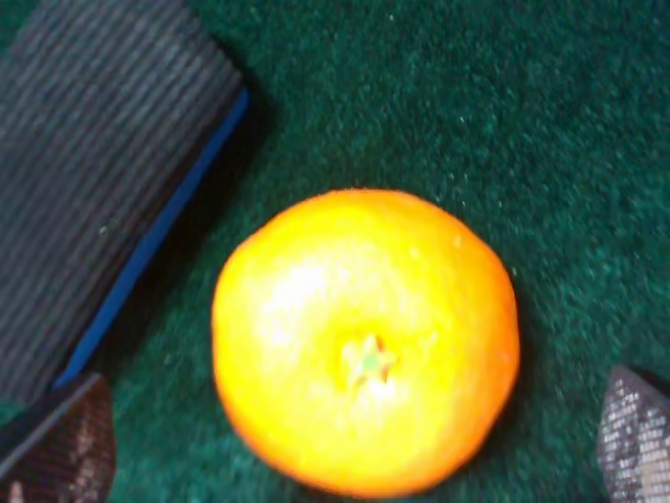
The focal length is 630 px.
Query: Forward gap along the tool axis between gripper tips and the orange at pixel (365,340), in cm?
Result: 1.7 cm
